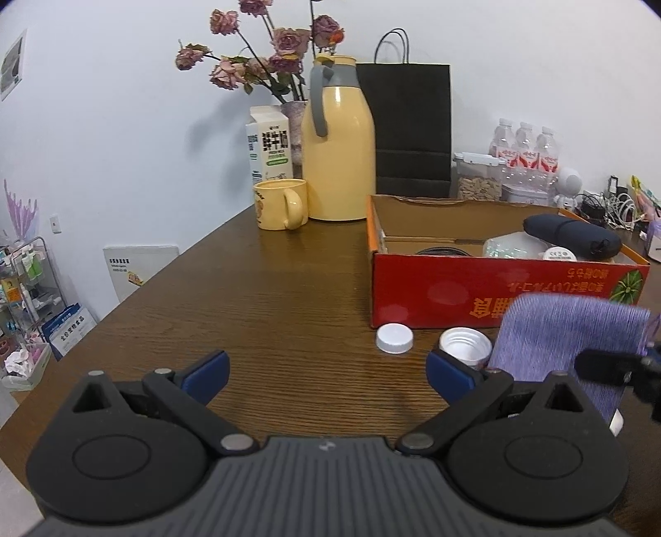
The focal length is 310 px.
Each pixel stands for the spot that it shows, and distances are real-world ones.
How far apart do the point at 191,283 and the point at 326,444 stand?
13.97 inches

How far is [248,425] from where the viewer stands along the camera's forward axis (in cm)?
18.0

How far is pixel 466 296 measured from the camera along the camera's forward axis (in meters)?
0.24

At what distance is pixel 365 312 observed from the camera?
0.967 feet

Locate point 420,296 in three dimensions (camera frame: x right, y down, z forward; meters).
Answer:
(0.075, 0.016, 0.243)

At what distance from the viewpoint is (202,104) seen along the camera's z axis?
0.74 metres

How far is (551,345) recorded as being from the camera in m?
0.15

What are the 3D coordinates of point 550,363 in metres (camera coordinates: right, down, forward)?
(0.141, 0.055, 0.153)

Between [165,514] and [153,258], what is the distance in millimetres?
1141

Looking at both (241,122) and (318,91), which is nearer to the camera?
(318,91)

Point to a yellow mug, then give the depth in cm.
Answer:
(281,204), 50.7 cm

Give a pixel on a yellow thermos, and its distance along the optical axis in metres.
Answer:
[336,140], 0.500 metres

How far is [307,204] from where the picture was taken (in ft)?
1.87

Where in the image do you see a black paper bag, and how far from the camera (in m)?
(409, 128), 0.597 m

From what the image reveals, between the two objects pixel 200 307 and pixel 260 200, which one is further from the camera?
pixel 260 200

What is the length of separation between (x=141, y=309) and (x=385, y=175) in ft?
1.80

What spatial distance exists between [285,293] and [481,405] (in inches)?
10.87

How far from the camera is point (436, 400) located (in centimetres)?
19.1

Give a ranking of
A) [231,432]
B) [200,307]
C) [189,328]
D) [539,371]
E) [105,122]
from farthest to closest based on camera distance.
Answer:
[105,122]
[200,307]
[189,328]
[539,371]
[231,432]

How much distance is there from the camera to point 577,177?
0.58 m

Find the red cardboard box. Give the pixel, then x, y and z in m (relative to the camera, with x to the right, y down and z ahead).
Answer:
[475, 289], at (0.121, 0.011, 0.234)
